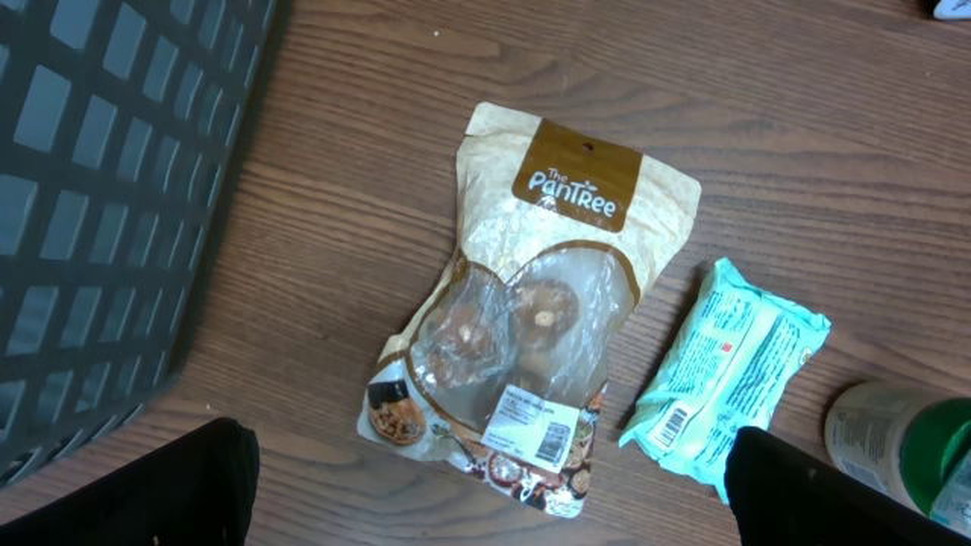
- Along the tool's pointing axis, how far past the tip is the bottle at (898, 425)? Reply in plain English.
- 12.5 centimetres or so.
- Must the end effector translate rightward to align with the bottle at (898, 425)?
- Yep.
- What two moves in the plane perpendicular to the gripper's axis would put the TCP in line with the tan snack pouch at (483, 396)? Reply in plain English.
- Aligning the claw with the tan snack pouch at (483, 396) in the end effector's frame takes 0.2 centimetres left and 11.6 centimetres down.
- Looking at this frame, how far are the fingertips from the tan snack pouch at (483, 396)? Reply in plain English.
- The fingertips are 19.2 centimetres from the tan snack pouch at (483, 396).
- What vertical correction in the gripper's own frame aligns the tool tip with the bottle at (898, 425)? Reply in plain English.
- For the arm to point straight at the bottle at (898, 425), its up/down shift in the gripper's frame is 11.2 centimetres down.
